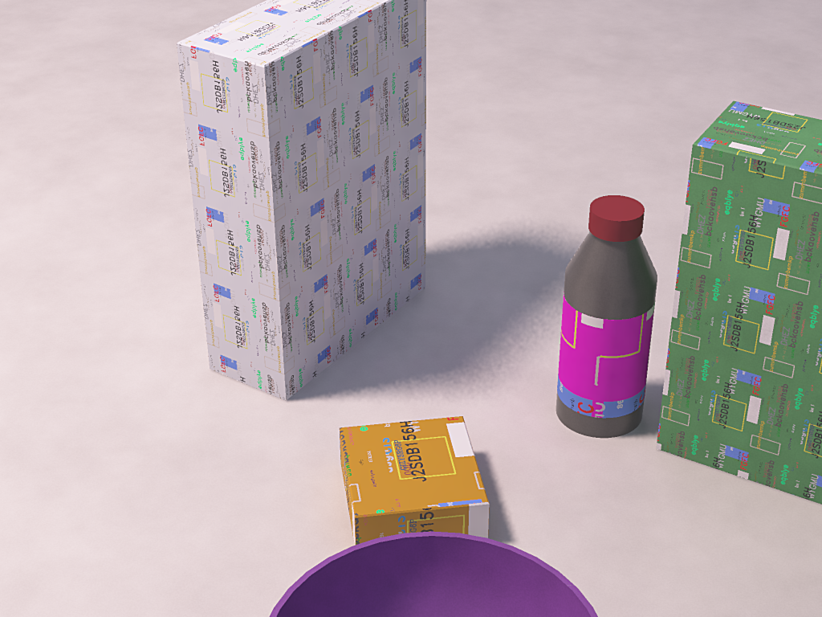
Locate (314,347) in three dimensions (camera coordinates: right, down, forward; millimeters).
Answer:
(-60, 24, 848)

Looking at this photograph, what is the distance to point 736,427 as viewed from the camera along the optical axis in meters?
0.761

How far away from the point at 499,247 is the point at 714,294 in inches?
11.35

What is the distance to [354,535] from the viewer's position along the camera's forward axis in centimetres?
72.4

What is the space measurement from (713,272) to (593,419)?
127 mm

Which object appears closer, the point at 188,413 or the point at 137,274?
the point at 188,413

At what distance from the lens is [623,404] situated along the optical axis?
0.797 meters

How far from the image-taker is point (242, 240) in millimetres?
793

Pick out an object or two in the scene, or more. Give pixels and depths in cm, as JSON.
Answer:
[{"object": "bottle", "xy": [607, 323], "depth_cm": 76.4}]

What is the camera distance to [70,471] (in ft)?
2.571

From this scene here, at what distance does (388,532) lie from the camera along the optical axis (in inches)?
28.30

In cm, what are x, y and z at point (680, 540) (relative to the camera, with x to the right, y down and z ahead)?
(14.5, 12.4, 73.4)

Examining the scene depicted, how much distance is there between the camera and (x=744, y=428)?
2.490 ft

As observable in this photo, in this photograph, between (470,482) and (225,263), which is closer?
(470,482)

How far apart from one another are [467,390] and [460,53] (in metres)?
0.542

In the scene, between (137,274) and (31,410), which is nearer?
(31,410)

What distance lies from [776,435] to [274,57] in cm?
34.2

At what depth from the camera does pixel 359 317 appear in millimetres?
883
